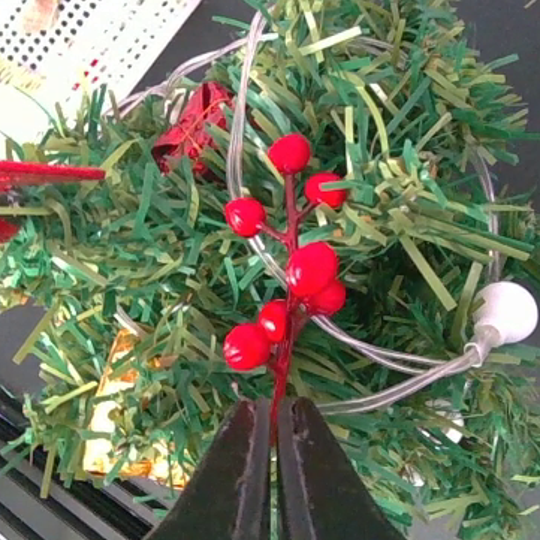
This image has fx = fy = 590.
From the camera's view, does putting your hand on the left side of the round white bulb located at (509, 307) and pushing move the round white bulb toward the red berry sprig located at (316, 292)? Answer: No.
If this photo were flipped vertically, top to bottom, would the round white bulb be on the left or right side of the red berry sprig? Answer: Right.
